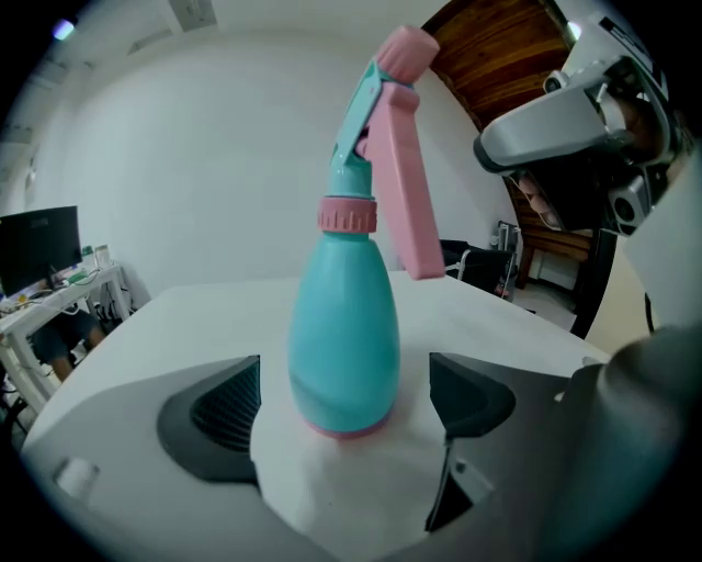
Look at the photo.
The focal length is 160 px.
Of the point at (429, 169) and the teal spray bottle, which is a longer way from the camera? point at (429, 169)
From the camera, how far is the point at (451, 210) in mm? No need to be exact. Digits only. 1342
